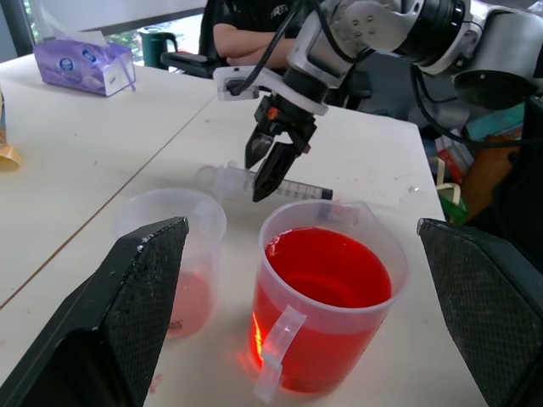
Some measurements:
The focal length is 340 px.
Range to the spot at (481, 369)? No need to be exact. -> Approximately 7 centimetres.
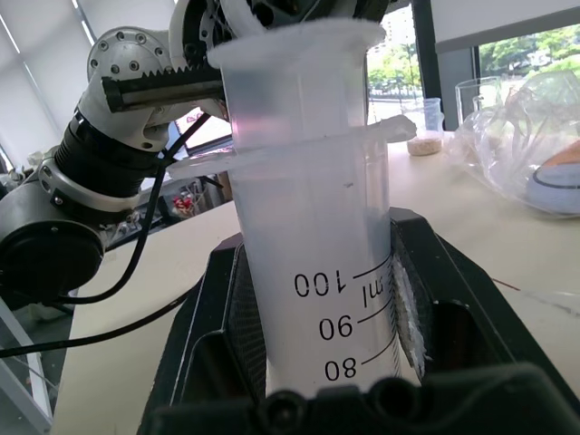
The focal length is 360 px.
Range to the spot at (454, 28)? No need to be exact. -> Approximately 91 centimetres.
